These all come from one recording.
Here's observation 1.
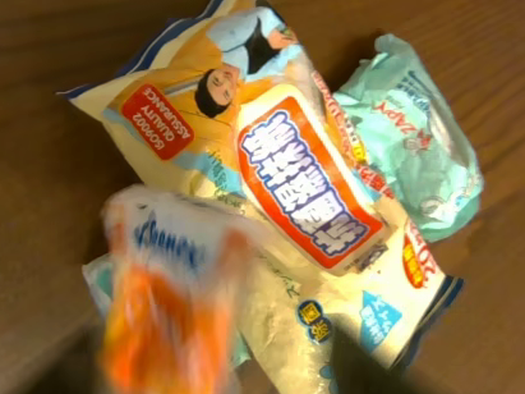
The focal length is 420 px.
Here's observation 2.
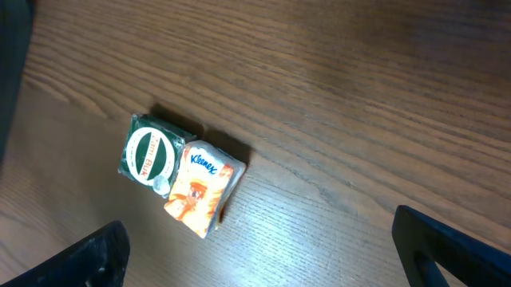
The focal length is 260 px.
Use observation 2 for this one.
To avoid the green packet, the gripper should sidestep right.
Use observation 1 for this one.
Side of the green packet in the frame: right.
